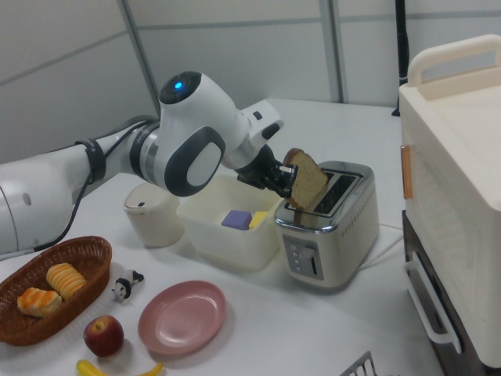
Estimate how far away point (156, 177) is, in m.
0.703
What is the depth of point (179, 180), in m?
0.688
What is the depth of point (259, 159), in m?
0.811
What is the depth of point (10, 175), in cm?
53.8
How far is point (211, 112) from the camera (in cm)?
69.4
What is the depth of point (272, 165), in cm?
84.0
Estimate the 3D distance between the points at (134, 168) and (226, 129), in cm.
15.9
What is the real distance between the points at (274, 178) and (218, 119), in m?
0.215
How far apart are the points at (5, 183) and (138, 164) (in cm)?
22.7
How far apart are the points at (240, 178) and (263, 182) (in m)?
0.048
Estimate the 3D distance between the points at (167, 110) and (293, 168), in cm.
27.7
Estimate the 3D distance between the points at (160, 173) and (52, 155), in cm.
14.6
